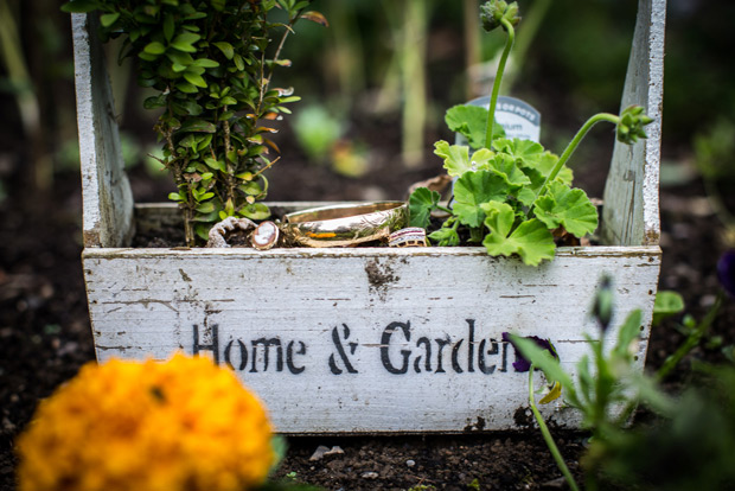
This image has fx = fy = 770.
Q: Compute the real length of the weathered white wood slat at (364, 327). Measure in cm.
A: 28.4
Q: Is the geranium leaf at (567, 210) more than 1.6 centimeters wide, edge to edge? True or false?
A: true
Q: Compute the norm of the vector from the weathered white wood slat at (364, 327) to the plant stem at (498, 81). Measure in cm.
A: 14.5
